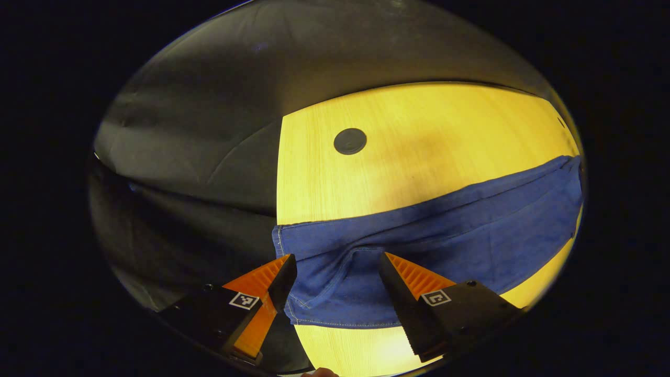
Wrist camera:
**Question:** Which is nearer to the camera, would you say: the round dark plug near (350, 141) or the pale wooden table near (419, 136)?
**Answer:** The pale wooden table.

**Question:** Which is closer to where the photo was taken from, the point at (275, 81) or the point at (368, 108)?
**Answer:** The point at (275, 81).

**Question:** Which of the two, the point at (306, 255) or the point at (283, 203), is further from the camera?
**Answer:** The point at (283, 203).

**Question:** Which is closer to the camera if you compare the point at (408, 110) and the point at (445, 176)?
**Answer:** The point at (445, 176).

**Question:** the depth at the point at (315, 218)? A rough figure will do.
**Answer:** Approx. 25 cm.

**Question:** Based on this photo, what's the distance between the round dark plug near (350, 141) and the pale wooden table near (419, 136)? A rough figure will do.
**Answer:** Approx. 12 cm.

**Question:** What's the length of the vector from the point at (315, 218) to the point at (306, 255)? A rough figure will do.
**Answer:** Approx. 7 cm.

